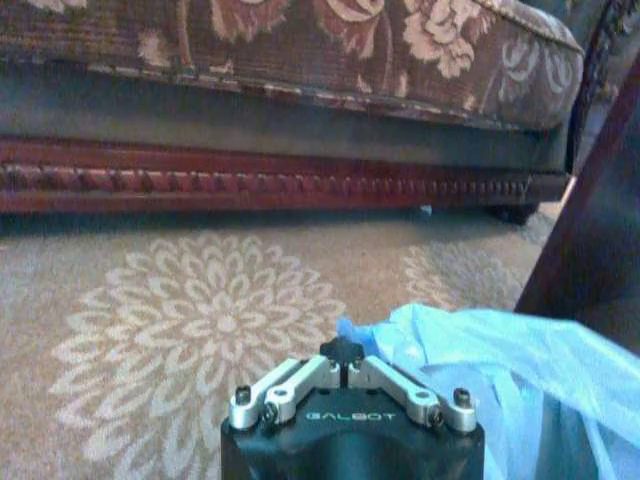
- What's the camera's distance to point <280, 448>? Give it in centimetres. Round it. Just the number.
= 11
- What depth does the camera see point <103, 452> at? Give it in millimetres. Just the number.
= 361
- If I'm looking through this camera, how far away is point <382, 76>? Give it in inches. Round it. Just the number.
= 22
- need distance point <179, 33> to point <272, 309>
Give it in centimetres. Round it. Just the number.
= 35
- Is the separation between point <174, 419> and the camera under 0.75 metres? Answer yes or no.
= yes
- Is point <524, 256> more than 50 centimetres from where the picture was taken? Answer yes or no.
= yes
